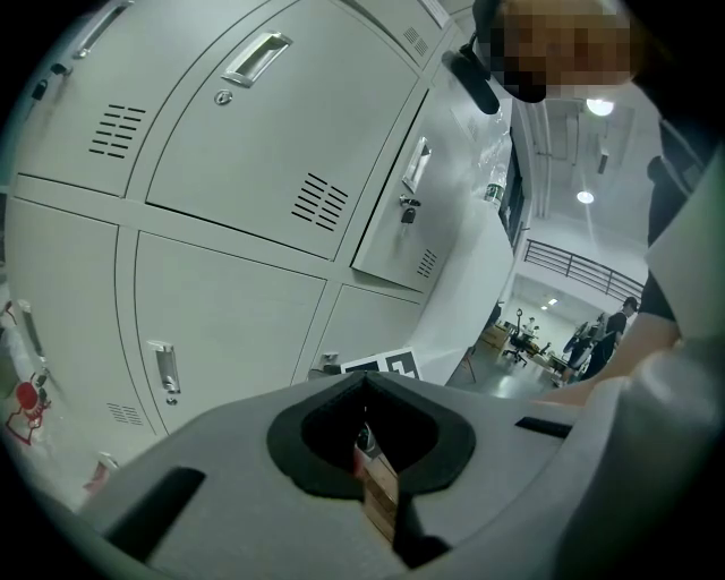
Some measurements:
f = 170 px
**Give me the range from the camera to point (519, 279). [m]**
about 3.775 m

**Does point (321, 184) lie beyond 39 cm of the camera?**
no

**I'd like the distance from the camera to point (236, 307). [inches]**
about 7.9 in

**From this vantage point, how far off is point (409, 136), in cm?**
about 24.1 cm

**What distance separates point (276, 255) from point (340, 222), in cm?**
about 10.3 cm

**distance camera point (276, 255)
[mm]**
about 211 mm

